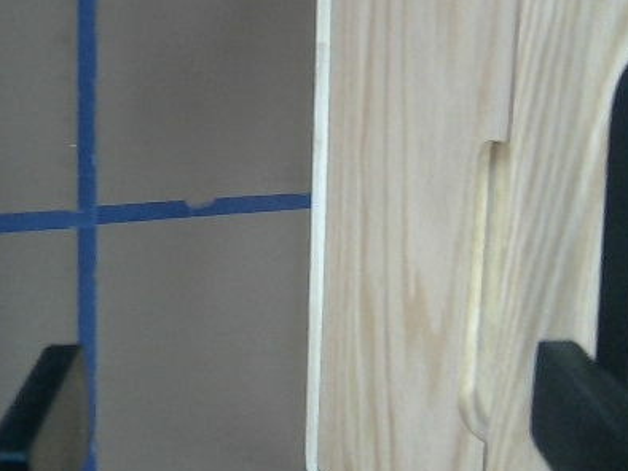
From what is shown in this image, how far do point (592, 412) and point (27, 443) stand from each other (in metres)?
0.088

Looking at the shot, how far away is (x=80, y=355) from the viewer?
138mm

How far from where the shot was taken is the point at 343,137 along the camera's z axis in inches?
15.67

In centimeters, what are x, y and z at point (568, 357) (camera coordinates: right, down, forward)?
(4.6, 2.2, 14.2)

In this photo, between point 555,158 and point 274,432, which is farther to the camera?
point 274,432

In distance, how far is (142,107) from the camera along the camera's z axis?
14.92 inches

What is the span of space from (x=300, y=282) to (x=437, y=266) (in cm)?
13.7

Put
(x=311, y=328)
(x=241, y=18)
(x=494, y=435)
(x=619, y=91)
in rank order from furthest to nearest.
(x=311, y=328), (x=241, y=18), (x=494, y=435), (x=619, y=91)

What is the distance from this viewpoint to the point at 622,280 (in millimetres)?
199

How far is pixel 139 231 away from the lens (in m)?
0.394

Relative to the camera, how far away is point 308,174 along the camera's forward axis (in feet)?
1.417

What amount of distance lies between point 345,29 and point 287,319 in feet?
0.564

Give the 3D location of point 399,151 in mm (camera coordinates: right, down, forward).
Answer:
(39, -39, 348)

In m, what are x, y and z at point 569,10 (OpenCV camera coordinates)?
(0.083, -0.073, 0.244)

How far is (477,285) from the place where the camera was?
301 mm

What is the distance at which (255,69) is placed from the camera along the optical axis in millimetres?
402

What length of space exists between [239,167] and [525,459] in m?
0.210

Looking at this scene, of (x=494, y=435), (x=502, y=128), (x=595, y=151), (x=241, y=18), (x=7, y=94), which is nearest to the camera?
(x=595, y=151)

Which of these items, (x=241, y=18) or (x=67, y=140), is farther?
(x=241, y=18)

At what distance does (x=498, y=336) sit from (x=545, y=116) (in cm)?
8.6

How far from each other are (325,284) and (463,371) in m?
0.130

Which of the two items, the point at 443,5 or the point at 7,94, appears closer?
the point at 443,5

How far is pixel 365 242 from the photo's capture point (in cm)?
38.5
